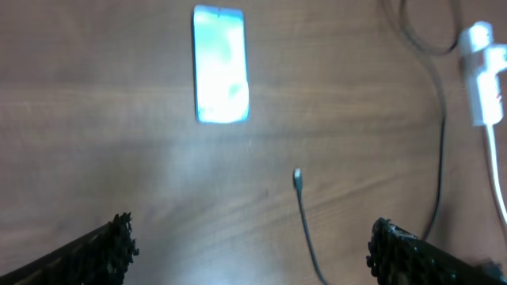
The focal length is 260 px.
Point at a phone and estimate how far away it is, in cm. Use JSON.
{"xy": [223, 97], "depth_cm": 36.0}
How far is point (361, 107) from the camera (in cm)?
45.0
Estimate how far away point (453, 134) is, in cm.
52.2
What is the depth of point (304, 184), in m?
0.404
